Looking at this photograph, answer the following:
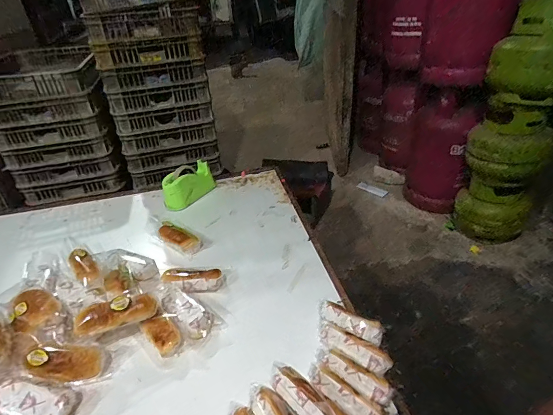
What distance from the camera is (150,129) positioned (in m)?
1.423

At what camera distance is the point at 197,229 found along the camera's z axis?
109.1 centimetres

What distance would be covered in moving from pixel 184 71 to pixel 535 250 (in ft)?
4.710

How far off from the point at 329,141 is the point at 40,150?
4.526 feet

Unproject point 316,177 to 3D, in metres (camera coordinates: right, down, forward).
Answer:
(0.165, -0.121, 1.453)

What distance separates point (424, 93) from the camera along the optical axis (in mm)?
1415

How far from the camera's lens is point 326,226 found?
144.6cm

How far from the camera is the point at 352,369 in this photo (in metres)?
0.618

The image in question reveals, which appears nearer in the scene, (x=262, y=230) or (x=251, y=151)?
(x=262, y=230)

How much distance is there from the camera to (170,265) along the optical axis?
98.1cm

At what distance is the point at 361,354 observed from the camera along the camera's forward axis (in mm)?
645

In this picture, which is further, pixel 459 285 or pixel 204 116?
pixel 204 116

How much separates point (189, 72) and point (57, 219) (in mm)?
705

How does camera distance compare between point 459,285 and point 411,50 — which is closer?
point 459,285

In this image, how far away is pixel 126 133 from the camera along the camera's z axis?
4.636ft

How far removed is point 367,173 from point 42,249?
139.8 cm

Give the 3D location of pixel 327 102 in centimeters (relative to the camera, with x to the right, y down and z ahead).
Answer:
(28.7, -58.9, 197.9)

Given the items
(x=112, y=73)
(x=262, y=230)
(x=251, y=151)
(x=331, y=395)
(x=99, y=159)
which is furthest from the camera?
(x=251, y=151)

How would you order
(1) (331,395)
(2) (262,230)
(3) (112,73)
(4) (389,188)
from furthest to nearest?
(4) (389,188) > (3) (112,73) > (2) (262,230) > (1) (331,395)

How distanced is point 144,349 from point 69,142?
1005mm

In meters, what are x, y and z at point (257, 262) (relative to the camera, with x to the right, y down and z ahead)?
(-0.052, 0.149, 0.956)

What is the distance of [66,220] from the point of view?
1173 millimetres

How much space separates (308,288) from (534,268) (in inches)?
38.15
